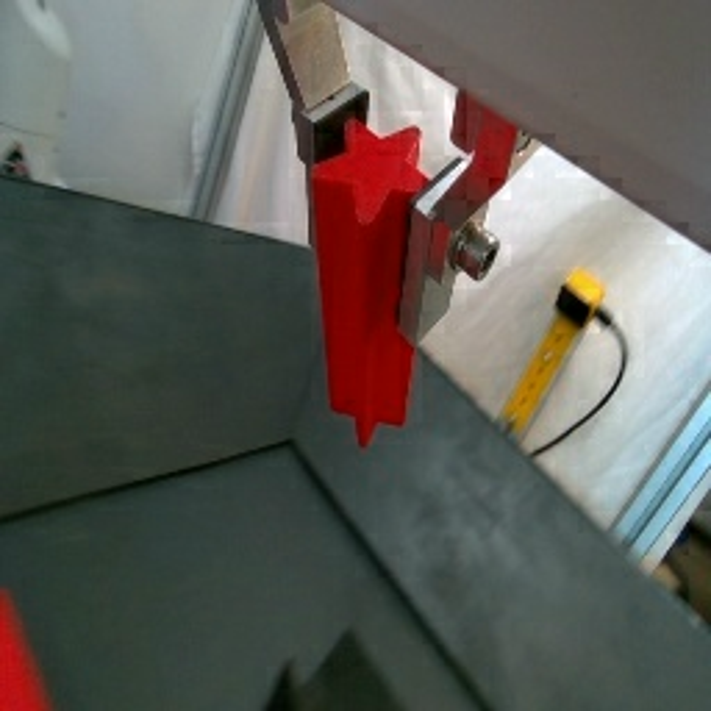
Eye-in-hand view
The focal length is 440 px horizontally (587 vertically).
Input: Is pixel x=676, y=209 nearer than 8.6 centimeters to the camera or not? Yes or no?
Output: Yes.
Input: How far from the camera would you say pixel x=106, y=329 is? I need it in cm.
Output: Approximately 40.7 centimeters.
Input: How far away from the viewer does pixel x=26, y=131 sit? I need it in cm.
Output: Approximately 48.6 centimeters.
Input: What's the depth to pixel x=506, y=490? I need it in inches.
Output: Approximately 20.8 inches.
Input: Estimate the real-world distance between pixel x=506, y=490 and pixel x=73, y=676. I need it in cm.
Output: Approximately 45.0 centimeters.
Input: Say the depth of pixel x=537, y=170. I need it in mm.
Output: Approximately 605 millimeters.
